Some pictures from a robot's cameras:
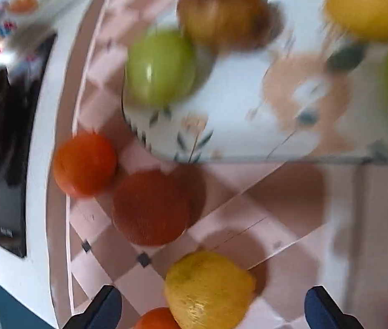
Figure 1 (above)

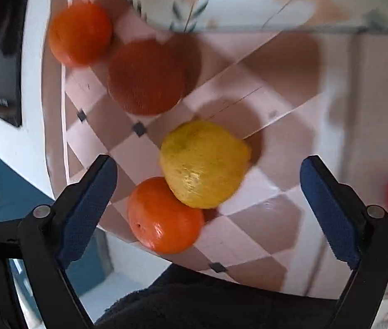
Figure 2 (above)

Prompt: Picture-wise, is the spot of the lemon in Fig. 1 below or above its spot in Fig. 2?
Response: below

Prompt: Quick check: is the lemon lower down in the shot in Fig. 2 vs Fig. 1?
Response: no

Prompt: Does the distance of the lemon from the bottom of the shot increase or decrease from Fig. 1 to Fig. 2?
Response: increase

